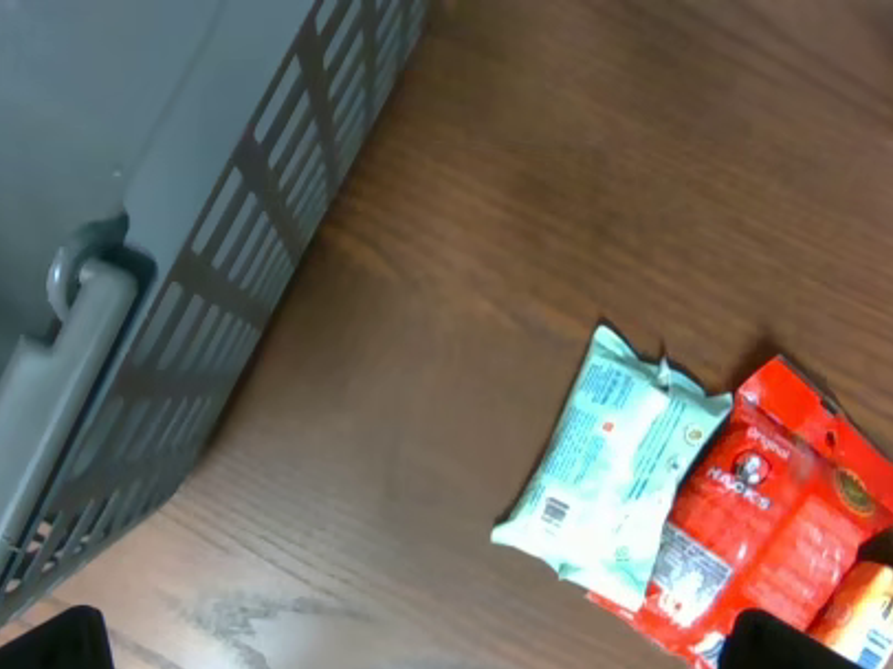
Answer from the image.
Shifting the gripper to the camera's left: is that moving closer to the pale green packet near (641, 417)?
No

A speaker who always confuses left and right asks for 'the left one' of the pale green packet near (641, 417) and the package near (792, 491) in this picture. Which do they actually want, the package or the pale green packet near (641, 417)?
The package

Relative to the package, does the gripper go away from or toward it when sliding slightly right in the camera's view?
Toward

